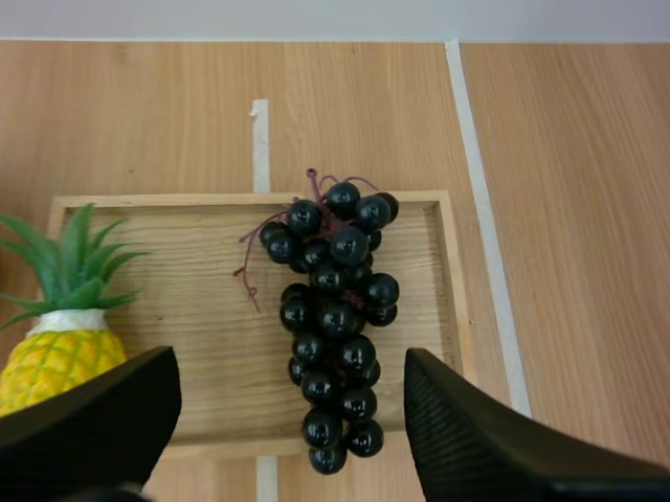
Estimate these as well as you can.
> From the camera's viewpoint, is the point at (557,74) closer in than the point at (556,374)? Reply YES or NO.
NO
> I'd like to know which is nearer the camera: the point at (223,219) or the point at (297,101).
the point at (223,219)
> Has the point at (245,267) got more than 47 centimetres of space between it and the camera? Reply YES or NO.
NO
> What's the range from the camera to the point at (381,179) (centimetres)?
30.6 centimetres
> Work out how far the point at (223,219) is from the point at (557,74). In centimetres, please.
30.7 centimetres
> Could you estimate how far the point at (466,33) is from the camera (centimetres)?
34.4 centimetres
